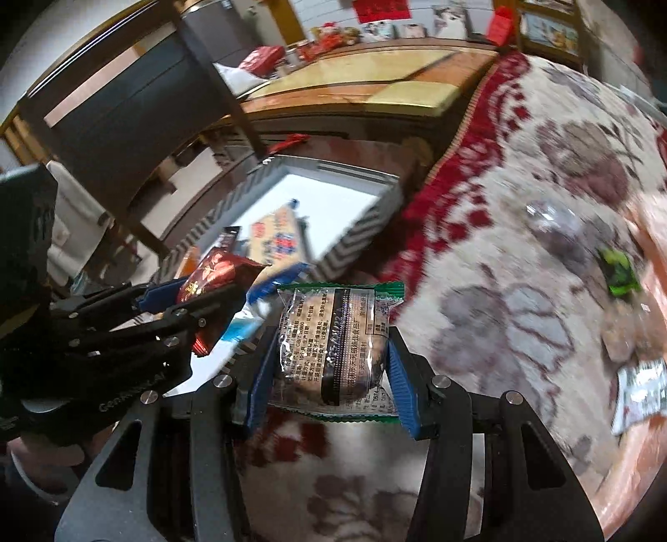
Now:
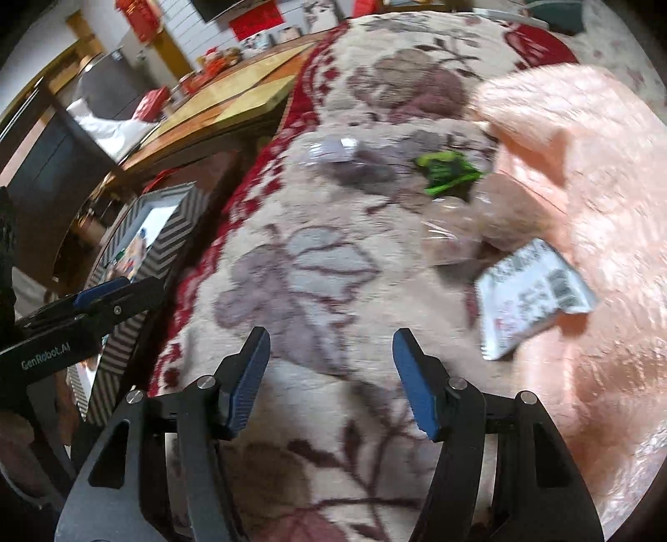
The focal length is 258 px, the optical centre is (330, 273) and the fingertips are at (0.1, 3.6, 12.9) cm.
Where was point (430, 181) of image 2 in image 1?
[613, 281]
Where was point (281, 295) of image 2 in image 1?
[505, 352]
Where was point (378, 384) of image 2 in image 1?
[564, 444]
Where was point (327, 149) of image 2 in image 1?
[558, 218]
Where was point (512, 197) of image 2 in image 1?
[656, 319]
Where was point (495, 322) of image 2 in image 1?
[624, 409]
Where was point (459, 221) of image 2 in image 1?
[628, 327]
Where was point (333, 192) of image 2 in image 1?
[541, 255]
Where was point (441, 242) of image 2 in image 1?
[619, 343]
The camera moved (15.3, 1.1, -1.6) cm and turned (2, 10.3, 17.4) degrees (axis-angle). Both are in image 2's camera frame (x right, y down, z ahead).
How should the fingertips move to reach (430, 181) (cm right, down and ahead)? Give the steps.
In image 1: (613, 281)
Lens distortion: too large to triangulate
Estimated depth ≈ 19.0 cm
Right of the camera ≈ 8.2 cm
Down from the camera ≈ -7.5 cm
Offset = (right, down, depth) − fingertips = (8.2, -7.5, 19.0) − (0.1, 3.6, 12.9) = (8.1, -11.1, 6.1) cm
Between the fingers? no
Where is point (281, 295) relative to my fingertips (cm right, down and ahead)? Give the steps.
In image 1: (505, 352)
Lens distortion: too large to triangulate
Estimated depth ≈ 18.9 cm
Right of the camera = (x − centre x) × depth ÷ focal length = (281 − 330) × 18.9 ÷ 258 = -3.6 cm
Down from the camera = (y − centre y) × depth ÷ focal length = (295 − 273) × 18.9 ÷ 258 = 1.6 cm
Offset = (right, down, depth) − fingertips = (-3.6, 1.6, 18.9) − (0.1, 3.6, 12.9) = (-3.7, -2.0, 6.0) cm
Between the fingers? no
